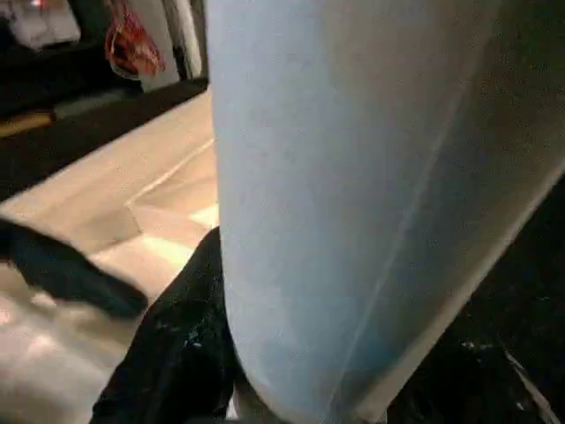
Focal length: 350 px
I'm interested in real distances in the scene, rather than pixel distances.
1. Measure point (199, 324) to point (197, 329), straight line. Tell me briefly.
As the crow flies, point (199, 324) to point (197, 329) is 0.1cm.
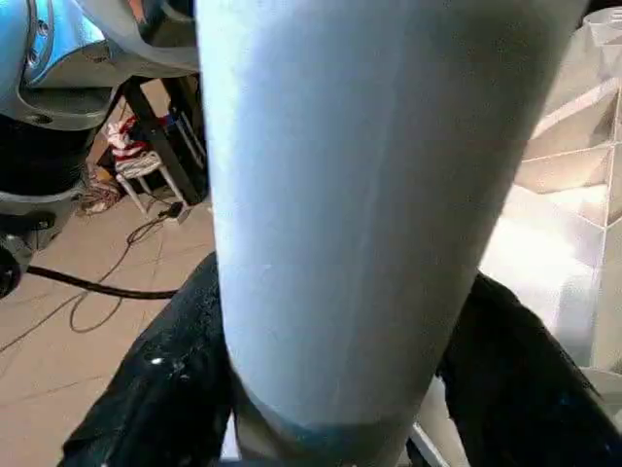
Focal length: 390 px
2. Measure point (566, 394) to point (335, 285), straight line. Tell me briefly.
As the crow flies, point (566, 394) to point (335, 285) is 4.5cm.
